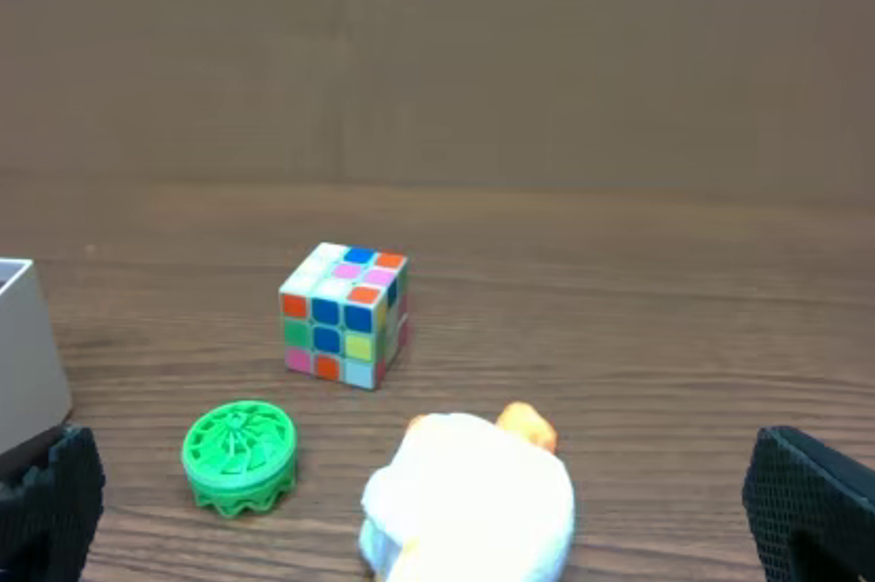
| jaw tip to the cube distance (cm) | 28.1 |
